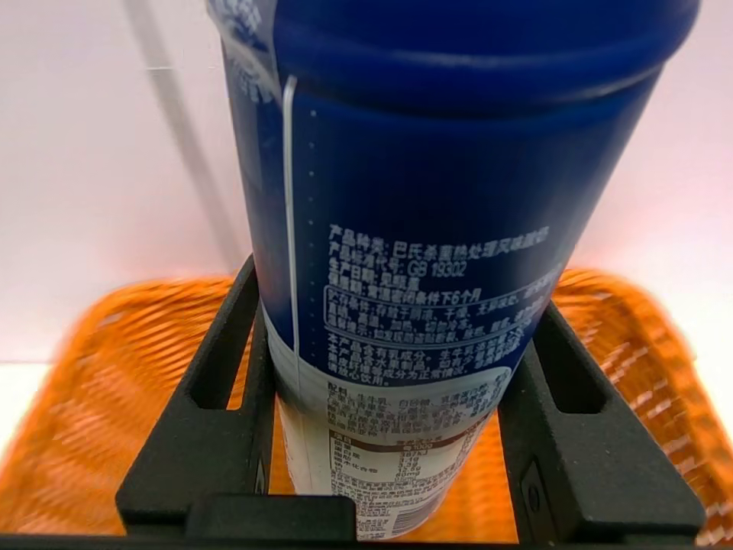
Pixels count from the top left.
Q1. how far away is the point at (x=9, y=151) from the camera in this shot
A1. 8.9 inches

Q2. How far is the point at (x=272, y=516) from me, looking through this camera?
A2. 2.5 inches

Q3. Compute the depth of the point at (x=201, y=524) in camera coordinates.
A3. 2.5 inches

Q4. Range to the point at (x=719, y=429)?
A4. 7.9 inches

Q5. Checking: how far is the point at (x=46, y=480) from my camera right now?
A5. 8.4 inches

